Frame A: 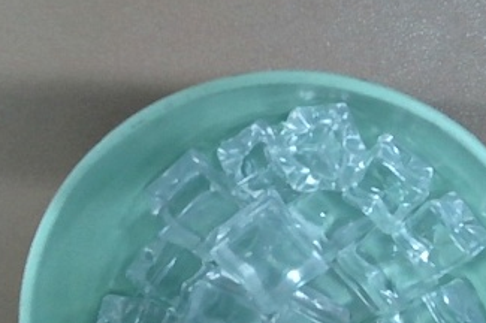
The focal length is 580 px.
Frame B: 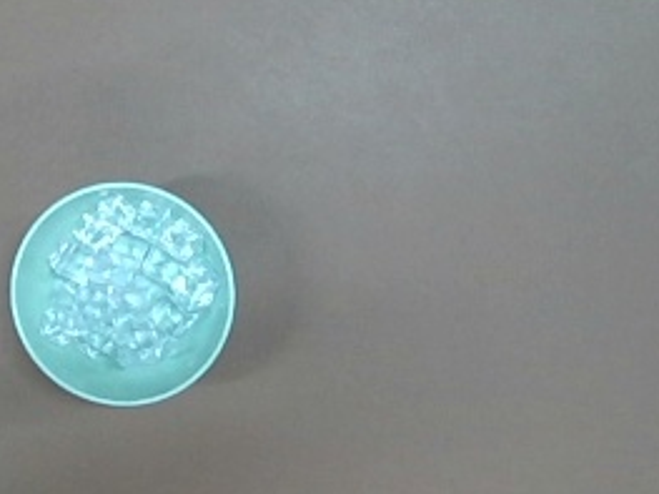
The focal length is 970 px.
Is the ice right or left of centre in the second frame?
left

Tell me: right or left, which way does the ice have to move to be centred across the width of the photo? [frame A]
left

